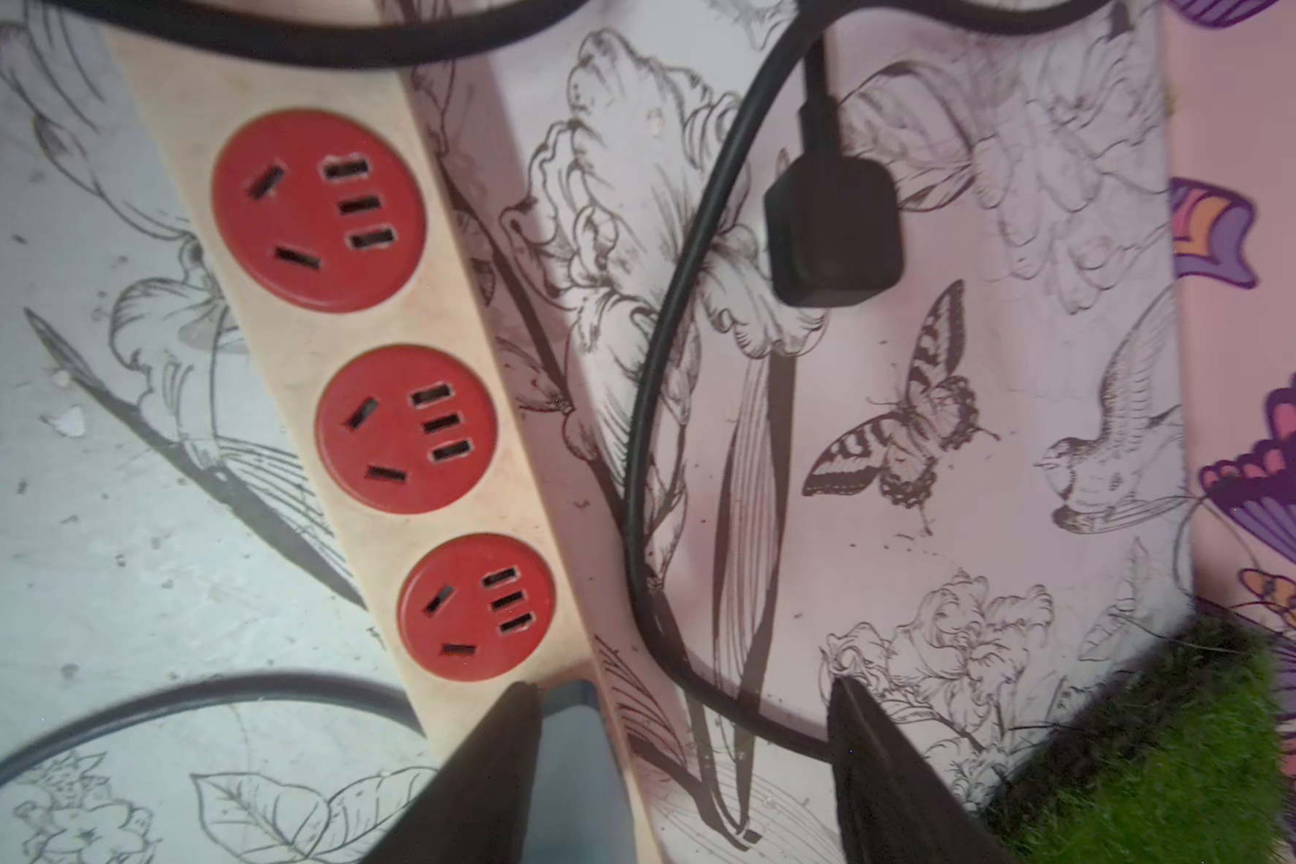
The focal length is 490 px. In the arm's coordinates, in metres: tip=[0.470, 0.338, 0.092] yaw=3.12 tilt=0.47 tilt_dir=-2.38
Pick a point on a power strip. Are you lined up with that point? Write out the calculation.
Power strip: pixel (298, 159)
Where the gripper would land: (611, 561)
Gap right in the image ≈ -0.068 m
Gap up in the image ≈ 0.099 m
Image right, in the arm's axes = (cos(yaw), sin(yaw)) = (cos(3.12), sin(3.12)) = (-1.000, 0.022)
Image up, in the arm's axes = (-sin(yaw), cos(yaw)) = (-0.022, -1.000)
Move = gap right * image right + gap up * image up = -0.068 * (-1.000, 0.022) + 0.099 * (-0.022, -1.000) = (0.066, -0.100) m
New position = tip + move = (0.470, 0.338) + (0.066, -0.100) = (0.536, 0.238) m
Distance to move = sqrt(0.066^2 + (-0.100)^2) = 0.120 m
Lined up (within 0.02 m)? 0.120 >= 0.02, so no
